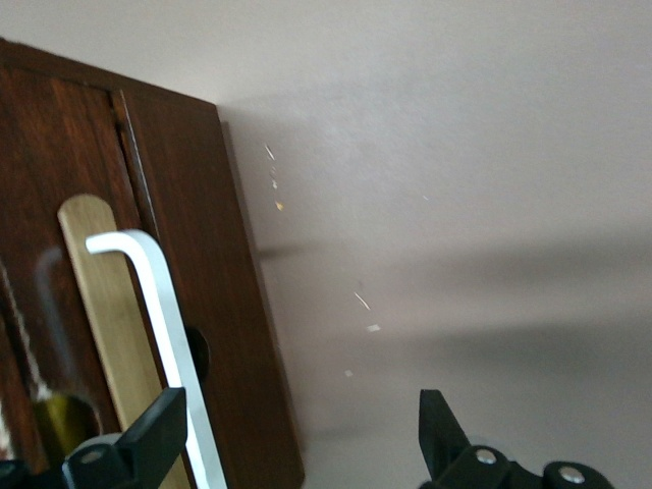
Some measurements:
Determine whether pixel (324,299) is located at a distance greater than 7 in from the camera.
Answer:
yes
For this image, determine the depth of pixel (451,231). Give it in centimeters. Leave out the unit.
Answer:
29.1
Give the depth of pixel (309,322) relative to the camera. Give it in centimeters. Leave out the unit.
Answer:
33.7
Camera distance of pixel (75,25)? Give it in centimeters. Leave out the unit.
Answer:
35.2
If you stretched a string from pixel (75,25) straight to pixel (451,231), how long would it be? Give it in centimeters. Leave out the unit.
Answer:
37.4
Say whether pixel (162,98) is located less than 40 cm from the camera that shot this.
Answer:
yes
